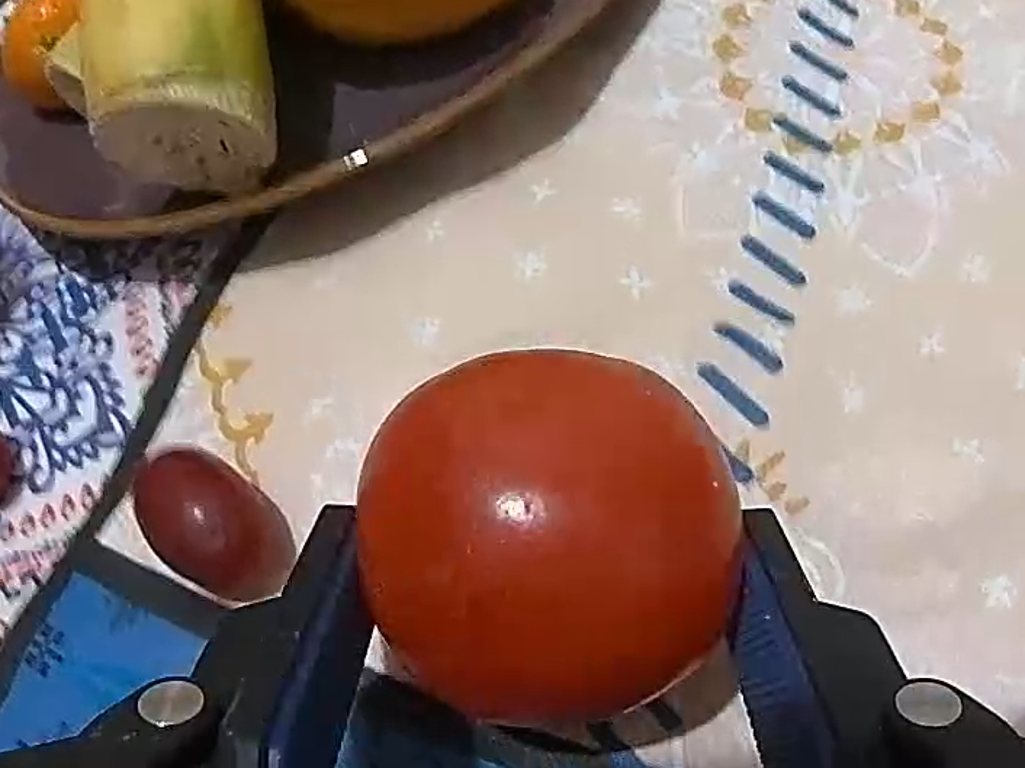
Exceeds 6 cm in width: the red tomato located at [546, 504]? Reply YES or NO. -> NO.
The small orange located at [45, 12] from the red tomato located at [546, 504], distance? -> 19.0 cm.
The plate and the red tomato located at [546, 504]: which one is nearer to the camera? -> The red tomato.
